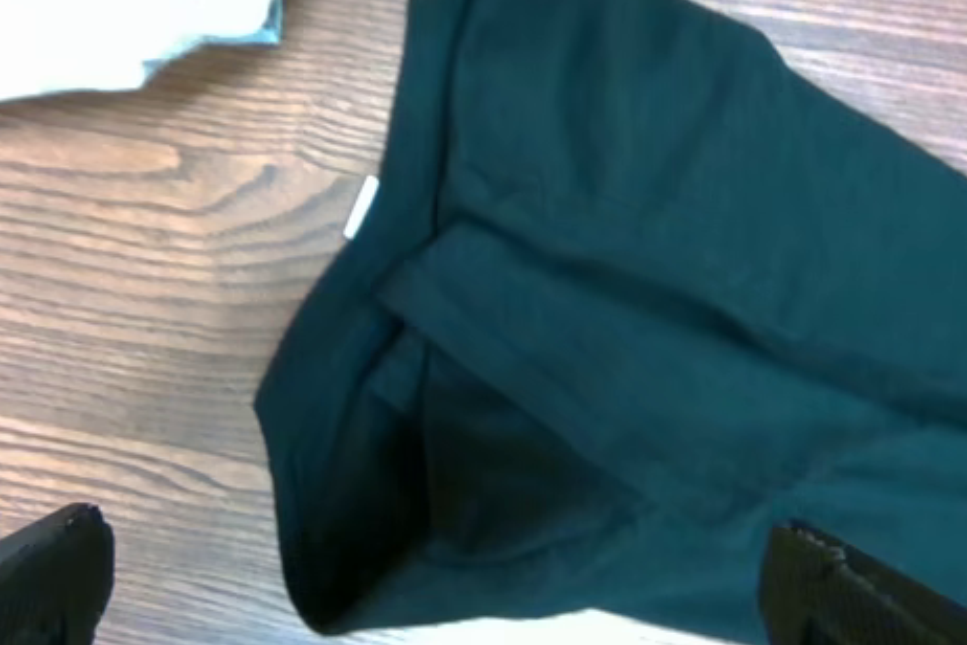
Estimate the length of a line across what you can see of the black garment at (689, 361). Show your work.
Physical span ≈ 24.9 cm
Edge pixels: (677, 625), (707, 10)
Span in pixels = sqrt((707 - 677)^2 + (625 - 10)^2) = 616 px
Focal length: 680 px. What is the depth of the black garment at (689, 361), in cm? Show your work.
Distance = focal length * physical span / span in pixels = 680 * 24.9 / 616 = 27.5 cm
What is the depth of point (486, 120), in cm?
27.0
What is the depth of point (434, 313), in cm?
27.5
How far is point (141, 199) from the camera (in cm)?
28.1
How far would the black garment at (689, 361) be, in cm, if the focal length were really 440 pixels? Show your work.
Distance = focal length * physical span / span in pixels = 440 * 24.9 / 616 = 17.8 cm
